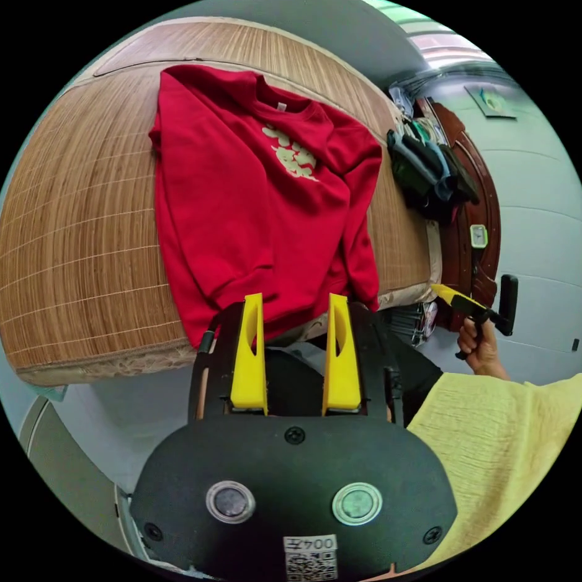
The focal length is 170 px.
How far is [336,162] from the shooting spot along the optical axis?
1.286 ft

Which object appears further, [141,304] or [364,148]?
[364,148]

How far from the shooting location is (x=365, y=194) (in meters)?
0.444

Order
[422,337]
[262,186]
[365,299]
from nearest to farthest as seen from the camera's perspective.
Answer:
1. [262,186]
2. [365,299]
3. [422,337]

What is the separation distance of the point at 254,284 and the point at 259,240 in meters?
0.088

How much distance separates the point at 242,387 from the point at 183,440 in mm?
32

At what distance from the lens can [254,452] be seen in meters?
0.039

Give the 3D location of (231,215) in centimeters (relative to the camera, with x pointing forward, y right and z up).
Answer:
(30.1, -11.1, 14.1)

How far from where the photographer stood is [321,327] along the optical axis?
0.460m

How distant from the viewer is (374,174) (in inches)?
17.11

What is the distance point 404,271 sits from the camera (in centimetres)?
76.6

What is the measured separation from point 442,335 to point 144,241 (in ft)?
6.285

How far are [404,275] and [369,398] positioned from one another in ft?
2.935

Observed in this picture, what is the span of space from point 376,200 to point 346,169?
25.7 cm

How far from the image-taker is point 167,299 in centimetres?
25.7

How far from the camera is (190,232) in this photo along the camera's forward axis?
265mm

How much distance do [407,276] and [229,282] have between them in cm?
87.8

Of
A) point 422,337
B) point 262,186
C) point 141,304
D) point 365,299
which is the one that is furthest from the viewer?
point 422,337

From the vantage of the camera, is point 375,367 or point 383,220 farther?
point 383,220

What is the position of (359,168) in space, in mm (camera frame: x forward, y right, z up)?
(414, 195, 357)

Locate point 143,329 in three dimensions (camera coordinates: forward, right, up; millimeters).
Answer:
(231, -252, -61)

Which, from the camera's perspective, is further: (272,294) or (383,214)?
(383,214)

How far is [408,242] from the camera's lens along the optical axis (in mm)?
790
